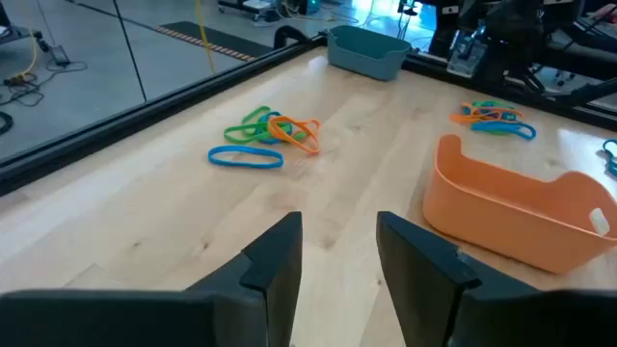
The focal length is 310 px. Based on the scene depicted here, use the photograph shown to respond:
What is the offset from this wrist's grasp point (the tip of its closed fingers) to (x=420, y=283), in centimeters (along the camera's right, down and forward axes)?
(1.6, 0.6, -3.6)

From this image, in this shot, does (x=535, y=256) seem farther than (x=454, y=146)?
No

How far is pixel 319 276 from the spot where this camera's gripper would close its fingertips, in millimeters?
140

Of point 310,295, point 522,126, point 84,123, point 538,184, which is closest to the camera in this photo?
point 310,295

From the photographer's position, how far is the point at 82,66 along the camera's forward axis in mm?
2399

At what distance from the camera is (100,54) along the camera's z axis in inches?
104.05

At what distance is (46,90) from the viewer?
6.754 feet

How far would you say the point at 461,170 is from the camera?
33.9 cm

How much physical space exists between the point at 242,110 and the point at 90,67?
8.765 feet

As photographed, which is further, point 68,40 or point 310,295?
point 68,40

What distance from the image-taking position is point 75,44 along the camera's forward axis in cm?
270.8

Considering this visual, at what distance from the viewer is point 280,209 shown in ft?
0.941

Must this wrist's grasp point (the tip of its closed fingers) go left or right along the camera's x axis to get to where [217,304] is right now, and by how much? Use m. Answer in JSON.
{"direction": "left", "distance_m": 0.021}

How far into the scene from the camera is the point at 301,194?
12.13 inches

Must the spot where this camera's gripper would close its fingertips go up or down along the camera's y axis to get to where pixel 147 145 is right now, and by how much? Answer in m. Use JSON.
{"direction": "up", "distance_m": 0.053}

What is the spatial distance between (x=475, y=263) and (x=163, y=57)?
10.476 feet

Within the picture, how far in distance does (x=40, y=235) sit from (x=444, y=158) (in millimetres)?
365

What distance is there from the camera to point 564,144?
48.8 centimetres

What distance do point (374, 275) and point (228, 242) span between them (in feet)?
0.388

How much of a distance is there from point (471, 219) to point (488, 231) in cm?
1.8

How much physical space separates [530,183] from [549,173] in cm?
12.5

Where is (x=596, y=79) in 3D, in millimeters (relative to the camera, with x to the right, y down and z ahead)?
(753, -256, 817)

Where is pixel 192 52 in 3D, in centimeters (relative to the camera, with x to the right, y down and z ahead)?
(-112.1, -117.0, 293.2)

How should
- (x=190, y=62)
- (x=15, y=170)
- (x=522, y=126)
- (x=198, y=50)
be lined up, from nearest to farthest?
(x=15, y=170) → (x=522, y=126) → (x=190, y=62) → (x=198, y=50)

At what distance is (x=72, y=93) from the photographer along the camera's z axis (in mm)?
2086

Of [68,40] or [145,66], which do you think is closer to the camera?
[145,66]

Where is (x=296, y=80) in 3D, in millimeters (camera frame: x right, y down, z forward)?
(-25, -163, 531)
